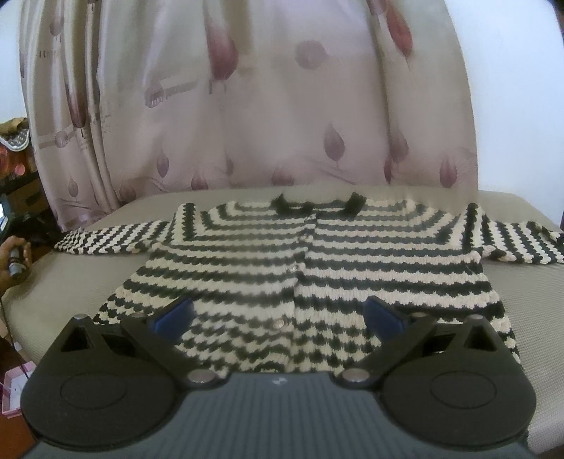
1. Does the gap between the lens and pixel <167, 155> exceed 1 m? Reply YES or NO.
NO
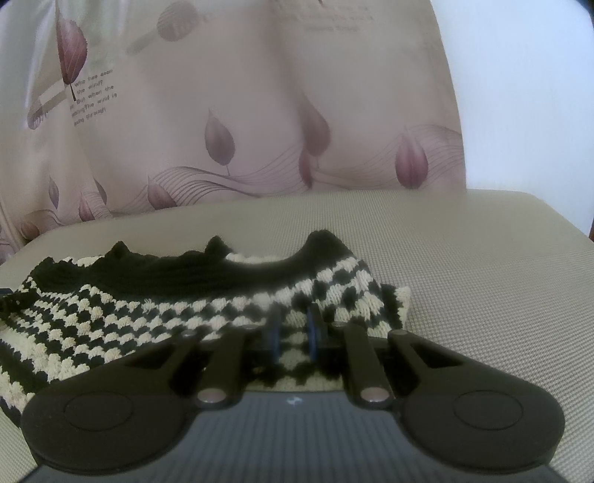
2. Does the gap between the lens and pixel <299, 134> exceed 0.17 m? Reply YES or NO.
YES
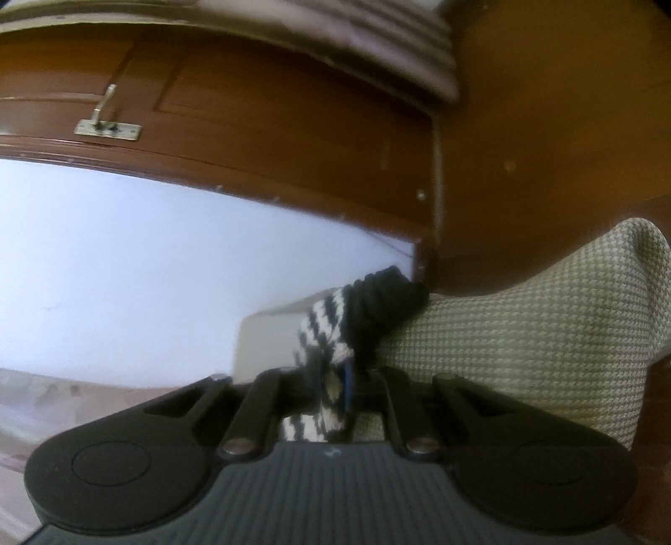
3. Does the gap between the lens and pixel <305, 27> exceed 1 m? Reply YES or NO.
NO
